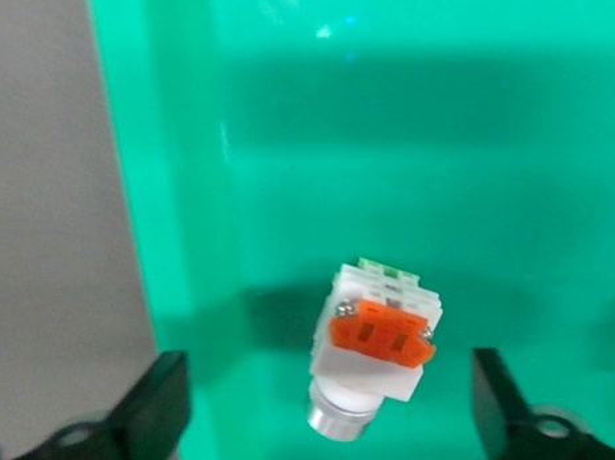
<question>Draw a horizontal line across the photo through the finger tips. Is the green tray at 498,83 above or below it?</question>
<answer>above</answer>
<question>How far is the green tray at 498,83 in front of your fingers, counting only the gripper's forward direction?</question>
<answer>1.7 cm</answer>
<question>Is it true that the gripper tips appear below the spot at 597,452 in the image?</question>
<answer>no</answer>
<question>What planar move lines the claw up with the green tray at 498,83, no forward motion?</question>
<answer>right 5.5 cm; up 9.8 cm</answer>
